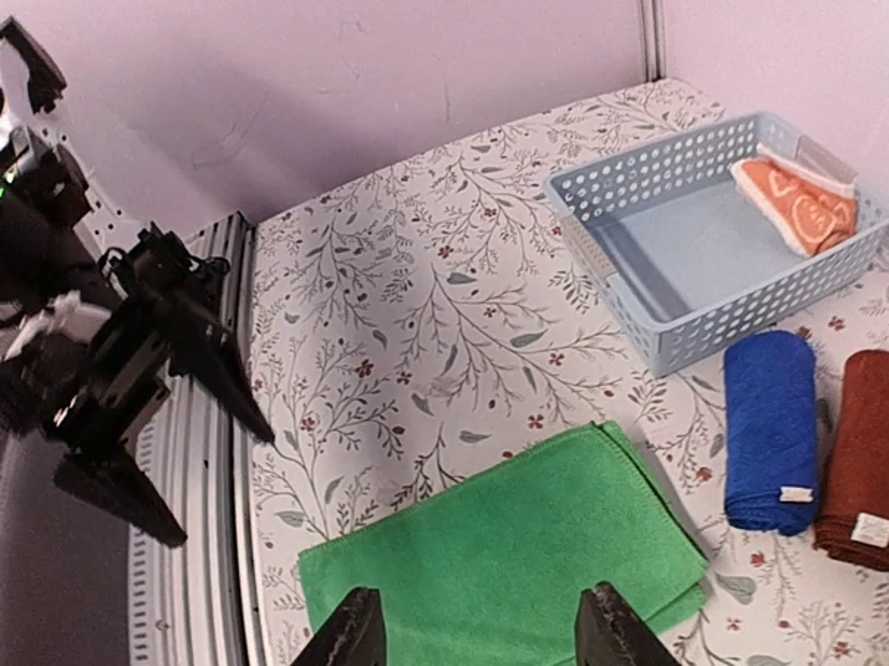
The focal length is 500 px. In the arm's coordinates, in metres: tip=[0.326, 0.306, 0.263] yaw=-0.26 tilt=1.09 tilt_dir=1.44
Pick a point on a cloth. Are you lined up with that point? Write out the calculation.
Cloth: pixel (479, 570)
Where the gripper would land, going straight down: (569, 645)
Error right in the image ≈ -0.060 m
Error up in the image ≈ 0.058 m
Image right, in the arm's axes = (cos(yaw), sin(yaw)) = (cos(-0.26), sin(-0.26)) = (0.966, -0.257)
Image up, in the arm's axes = (-sin(yaw), cos(yaw)) = (0.257, 0.966)
Move = error right · image right + error up · image up = -0.060 · (0.966, -0.257) + 0.058 · (0.257, 0.966) = (-0.043, 0.071) m
Target = tip + move = (0.326, 0.306) + (-0.043, 0.071) = (0.283, 0.377) m
Length of the move = √((-0.043)² + 0.071²) = 0.083 m
Lined up (within 0.02 m)? 0.083 ≥ 0.02, so no
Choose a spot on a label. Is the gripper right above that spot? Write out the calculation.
Label: pixel (873, 529)
Where the gripper would land, going straight down: (569, 645)
Error right in the image ≈ 0.204 m
Error up in the image ≈ 0.030 m
Image right, in the arm's axes = (cos(yaw), sin(yaw)) = (cos(-0.26), sin(-0.26)) = (0.966, -0.257)
Image up, in the arm's axes = (-sin(yaw), cos(yaw)) = (0.257, 0.966)
Move = error right · image right + error up · image up = 0.204 · (0.966, -0.257) + 0.030 · (0.257, 0.966) = (0.205, -0.023) m
Target = tip + move = (0.326, 0.306) + (0.205, -0.023) = (0.531, 0.283) m
Length of the move = √(0.205² + (-0.023)²) = 0.206 m
Lined up (within 0.02 m)? 0.206 ≥ 0.02, so no
